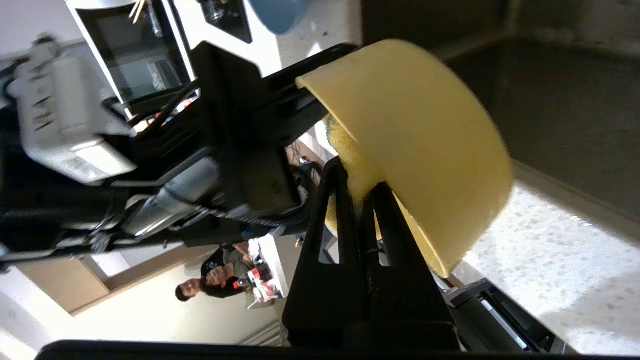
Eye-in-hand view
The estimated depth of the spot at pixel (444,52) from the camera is 344 mm.
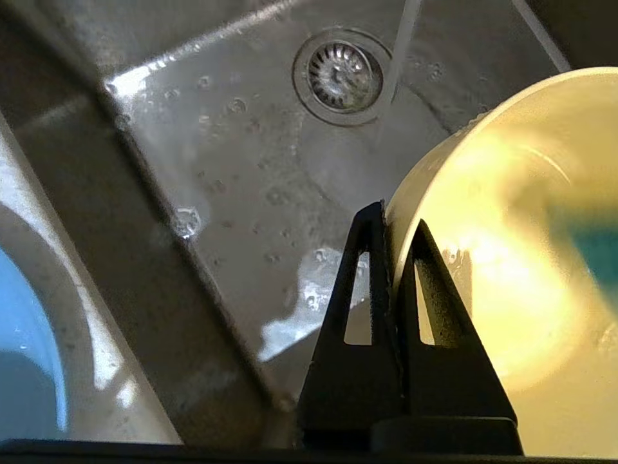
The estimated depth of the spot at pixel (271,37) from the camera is 457 mm.
